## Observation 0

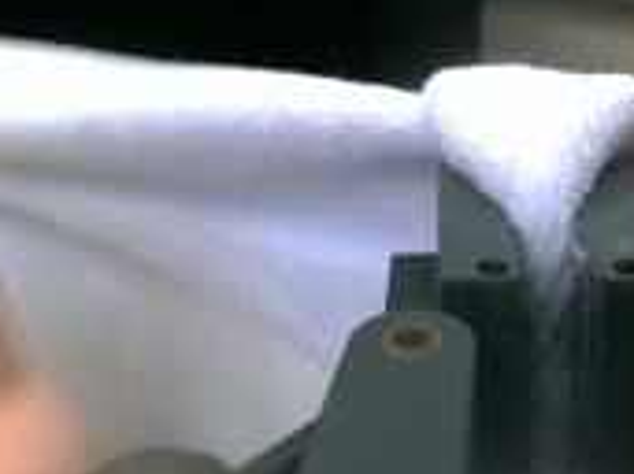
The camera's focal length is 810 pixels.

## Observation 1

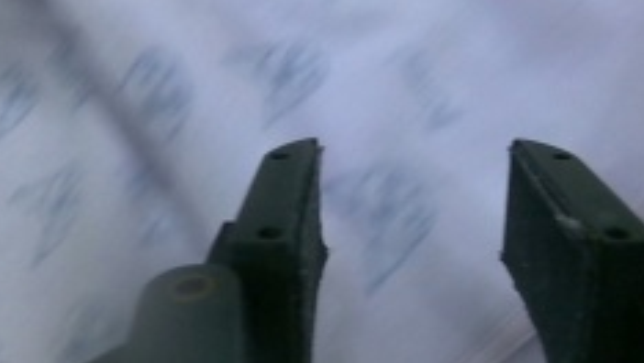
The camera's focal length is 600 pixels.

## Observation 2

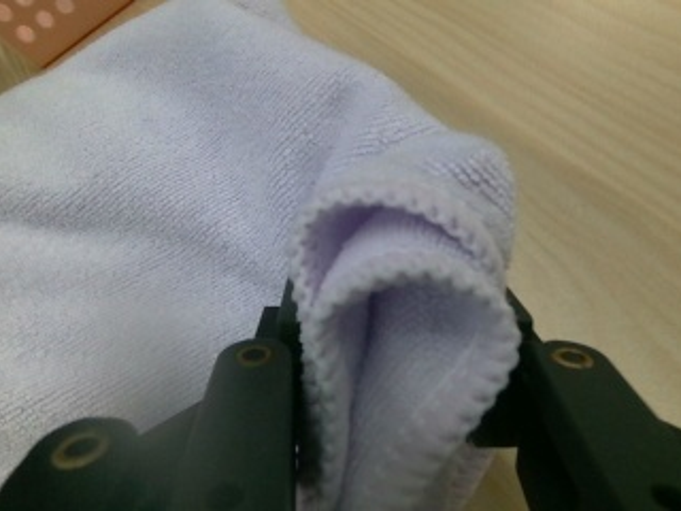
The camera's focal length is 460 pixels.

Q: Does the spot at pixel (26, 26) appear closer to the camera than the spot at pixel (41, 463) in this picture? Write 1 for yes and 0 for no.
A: 0
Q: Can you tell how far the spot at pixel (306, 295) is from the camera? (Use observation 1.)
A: approx. 8.1 cm
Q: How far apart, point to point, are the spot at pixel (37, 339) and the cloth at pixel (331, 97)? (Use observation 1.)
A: approx. 10.8 cm
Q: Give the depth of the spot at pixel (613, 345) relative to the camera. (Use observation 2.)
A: approx. 12.9 cm
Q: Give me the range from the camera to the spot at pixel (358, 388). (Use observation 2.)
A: approx. 7.9 cm
